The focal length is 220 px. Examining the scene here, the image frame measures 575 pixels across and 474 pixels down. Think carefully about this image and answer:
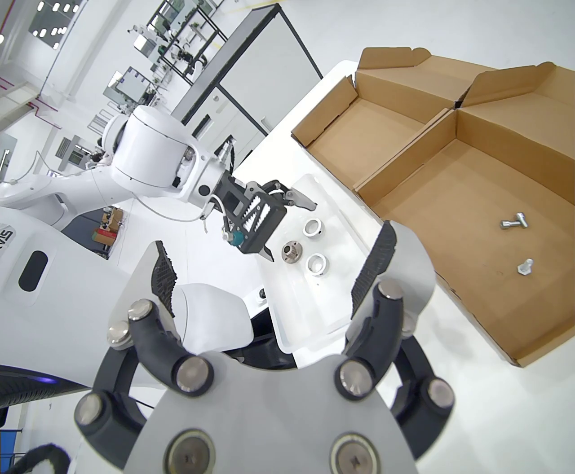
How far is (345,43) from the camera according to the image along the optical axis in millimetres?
2019

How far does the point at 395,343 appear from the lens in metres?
0.065

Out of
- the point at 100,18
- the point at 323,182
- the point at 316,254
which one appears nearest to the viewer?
the point at 316,254

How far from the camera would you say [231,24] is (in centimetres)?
412.6

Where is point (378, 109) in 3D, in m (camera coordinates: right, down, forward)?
(0.269, -0.304, 0.525)

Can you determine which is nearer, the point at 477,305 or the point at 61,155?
the point at 477,305

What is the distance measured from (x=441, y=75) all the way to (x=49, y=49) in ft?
25.578

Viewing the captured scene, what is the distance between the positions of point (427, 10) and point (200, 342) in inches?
101.77

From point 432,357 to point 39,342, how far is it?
1.815ft

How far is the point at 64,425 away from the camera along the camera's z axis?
253.3cm

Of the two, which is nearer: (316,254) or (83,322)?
(83,322)

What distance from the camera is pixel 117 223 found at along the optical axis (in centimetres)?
540.3

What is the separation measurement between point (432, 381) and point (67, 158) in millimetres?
7493

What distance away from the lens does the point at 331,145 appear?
58.2 centimetres

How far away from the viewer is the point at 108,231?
5075mm

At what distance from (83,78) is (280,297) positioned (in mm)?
7448

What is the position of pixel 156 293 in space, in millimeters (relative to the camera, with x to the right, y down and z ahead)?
(-48, 27, 89)

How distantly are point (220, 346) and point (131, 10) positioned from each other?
23.287ft

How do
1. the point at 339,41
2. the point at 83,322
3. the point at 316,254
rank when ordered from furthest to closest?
the point at 339,41, the point at 316,254, the point at 83,322

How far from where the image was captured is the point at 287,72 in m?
0.937

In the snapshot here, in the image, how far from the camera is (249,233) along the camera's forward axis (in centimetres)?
23.0

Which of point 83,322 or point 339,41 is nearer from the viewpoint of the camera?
point 83,322

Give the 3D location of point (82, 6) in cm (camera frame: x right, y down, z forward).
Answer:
(-407.6, -485.2, 410.1)
